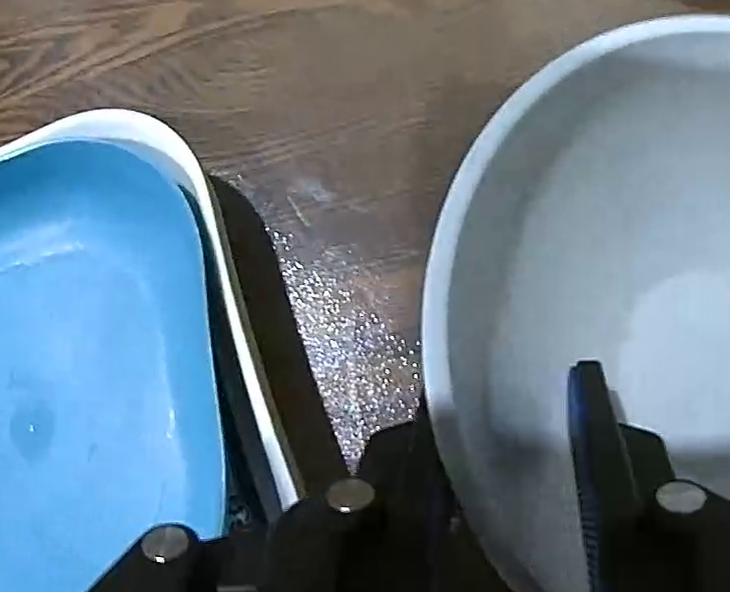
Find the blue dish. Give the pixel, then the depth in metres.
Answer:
[31,363], 0.142 metres

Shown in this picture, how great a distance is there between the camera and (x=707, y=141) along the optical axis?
4.73 inches

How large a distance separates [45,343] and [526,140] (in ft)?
0.410

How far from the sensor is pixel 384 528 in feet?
0.261

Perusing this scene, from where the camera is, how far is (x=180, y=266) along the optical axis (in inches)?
5.13

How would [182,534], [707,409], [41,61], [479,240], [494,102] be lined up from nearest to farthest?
[182,534], [479,240], [707,409], [494,102], [41,61]

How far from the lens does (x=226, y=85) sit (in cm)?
17.5

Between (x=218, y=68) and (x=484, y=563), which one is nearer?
(x=484, y=563)

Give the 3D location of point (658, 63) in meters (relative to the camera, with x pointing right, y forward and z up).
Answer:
(0.059, 0.108, 0.048)

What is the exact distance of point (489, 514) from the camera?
85mm

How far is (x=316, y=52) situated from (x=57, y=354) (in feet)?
0.370

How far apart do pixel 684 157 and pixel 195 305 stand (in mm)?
112

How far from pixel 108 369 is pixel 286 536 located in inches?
3.27

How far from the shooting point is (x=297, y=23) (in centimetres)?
18.0

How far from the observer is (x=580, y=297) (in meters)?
0.127

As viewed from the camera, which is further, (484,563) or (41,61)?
(41,61)

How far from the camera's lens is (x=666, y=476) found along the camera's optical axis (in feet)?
0.260

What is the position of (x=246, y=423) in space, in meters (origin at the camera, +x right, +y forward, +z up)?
(-0.025, 0.122, -0.026)
